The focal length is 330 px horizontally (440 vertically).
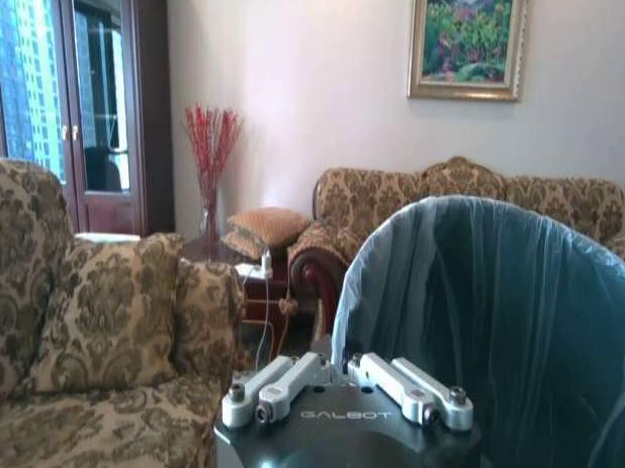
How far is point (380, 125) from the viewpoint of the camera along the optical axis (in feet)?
8.042

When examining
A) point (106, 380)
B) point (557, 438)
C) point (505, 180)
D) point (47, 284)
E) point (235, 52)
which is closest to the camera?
point (557, 438)

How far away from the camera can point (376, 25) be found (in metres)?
2.378

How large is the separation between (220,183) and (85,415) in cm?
181.8

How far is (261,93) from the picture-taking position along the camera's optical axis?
2.481m

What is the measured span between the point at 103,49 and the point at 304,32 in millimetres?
1338

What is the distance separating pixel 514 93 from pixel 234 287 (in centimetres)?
227.6

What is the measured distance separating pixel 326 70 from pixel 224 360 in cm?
184.1

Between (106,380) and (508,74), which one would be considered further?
(508,74)

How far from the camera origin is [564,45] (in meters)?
2.314

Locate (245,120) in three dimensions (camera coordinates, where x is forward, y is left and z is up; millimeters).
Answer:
(2510, 507, 647)

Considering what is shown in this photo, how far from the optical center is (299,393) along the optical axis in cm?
13.7

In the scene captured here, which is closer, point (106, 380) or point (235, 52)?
point (106, 380)

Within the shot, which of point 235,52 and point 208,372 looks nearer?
point 208,372

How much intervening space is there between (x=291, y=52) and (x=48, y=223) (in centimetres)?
178.9

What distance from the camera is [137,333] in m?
1.025

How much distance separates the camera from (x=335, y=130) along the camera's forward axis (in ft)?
8.123

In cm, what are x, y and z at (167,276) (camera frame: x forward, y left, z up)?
(111.4, 48.9, -10.7)

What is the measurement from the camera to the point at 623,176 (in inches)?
93.24

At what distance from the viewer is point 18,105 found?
87.25 inches

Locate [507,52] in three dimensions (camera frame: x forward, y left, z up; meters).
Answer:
(2.332, -1.405, 0.985)

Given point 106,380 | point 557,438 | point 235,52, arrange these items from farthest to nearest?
point 235,52 > point 106,380 > point 557,438

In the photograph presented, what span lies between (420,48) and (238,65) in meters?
1.340
